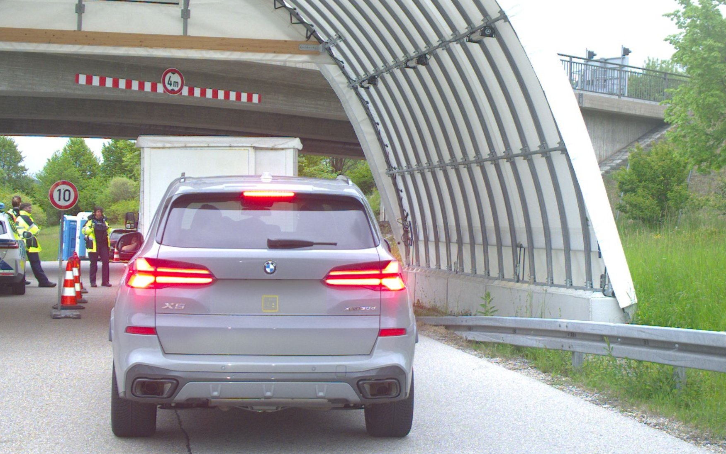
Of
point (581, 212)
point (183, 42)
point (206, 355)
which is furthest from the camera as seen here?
point (183, 42)

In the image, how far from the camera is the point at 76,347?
15682 millimetres

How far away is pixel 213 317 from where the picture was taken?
853 centimetres

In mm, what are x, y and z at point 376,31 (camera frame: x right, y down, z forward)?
(222, -3228, 23662)

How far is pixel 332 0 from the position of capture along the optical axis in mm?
24174

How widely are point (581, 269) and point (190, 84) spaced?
74.2 ft

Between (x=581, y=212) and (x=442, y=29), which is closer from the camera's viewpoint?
(x=581, y=212)

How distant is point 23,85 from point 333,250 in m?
29.0

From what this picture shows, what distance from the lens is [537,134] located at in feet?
62.4

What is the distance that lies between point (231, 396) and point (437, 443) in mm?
1678

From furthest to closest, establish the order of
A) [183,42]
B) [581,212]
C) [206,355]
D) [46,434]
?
[183,42] > [581,212] > [46,434] > [206,355]

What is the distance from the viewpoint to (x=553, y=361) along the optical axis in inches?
571

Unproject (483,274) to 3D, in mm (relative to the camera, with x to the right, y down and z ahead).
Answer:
(1923, 748, 22630)

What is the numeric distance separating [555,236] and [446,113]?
3.84m

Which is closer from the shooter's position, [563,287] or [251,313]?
[251,313]

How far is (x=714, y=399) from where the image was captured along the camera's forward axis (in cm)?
1190

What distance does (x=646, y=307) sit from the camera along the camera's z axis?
1702 centimetres

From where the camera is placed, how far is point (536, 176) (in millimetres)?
19634

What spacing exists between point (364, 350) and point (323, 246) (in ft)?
2.54

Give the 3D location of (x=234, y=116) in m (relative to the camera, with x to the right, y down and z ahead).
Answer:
(-4.22, -3.58, 46.54)

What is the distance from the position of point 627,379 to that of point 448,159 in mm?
11362

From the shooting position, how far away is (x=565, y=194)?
18.8 metres

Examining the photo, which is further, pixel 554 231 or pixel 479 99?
pixel 479 99
